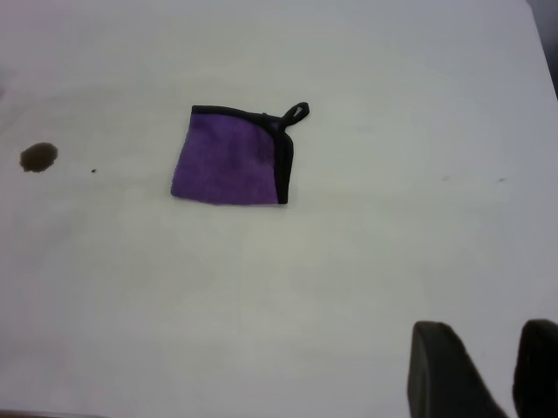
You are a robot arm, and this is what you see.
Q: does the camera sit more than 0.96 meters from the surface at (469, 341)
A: no
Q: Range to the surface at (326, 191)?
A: 54.8 centimeters
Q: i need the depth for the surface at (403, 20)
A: 68.5 centimeters
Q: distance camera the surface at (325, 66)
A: 64.2 centimeters
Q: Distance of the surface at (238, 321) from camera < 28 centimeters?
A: no
